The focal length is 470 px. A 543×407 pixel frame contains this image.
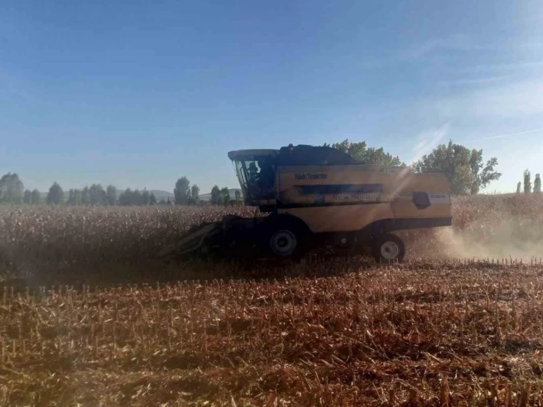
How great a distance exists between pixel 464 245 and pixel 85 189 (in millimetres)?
13904

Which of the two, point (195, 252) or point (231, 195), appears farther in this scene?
point (231, 195)

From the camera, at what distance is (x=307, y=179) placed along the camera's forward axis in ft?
34.0

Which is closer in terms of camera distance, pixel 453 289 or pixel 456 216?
pixel 453 289

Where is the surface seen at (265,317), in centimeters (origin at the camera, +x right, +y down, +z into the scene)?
(-6, 131, 543)

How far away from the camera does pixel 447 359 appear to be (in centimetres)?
428

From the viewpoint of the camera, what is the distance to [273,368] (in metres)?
4.03

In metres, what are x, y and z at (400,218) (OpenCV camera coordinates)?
(2.98, 0.35, 10.77)

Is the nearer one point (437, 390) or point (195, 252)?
point (437, 390)

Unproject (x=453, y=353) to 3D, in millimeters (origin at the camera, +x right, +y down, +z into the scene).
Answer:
(1726, 1422, 4401)

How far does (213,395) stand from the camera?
3615mm

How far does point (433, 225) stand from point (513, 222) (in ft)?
21.0

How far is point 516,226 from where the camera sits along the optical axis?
1531cm

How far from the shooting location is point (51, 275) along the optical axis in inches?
371

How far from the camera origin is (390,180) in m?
10.7

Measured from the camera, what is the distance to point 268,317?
17.8 ft

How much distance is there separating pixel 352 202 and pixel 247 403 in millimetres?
7533

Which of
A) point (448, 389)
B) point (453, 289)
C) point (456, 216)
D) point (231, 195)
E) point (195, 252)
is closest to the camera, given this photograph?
point (448, 389)

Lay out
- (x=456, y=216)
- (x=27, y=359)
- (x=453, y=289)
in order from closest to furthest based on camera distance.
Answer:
(x=27, y=359) < (x=453, y=289) < (x=456, y=216)

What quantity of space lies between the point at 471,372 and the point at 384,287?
2.99m

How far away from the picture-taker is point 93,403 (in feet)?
11.6

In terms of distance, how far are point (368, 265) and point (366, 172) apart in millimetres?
2117

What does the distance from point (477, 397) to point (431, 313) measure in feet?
6.39
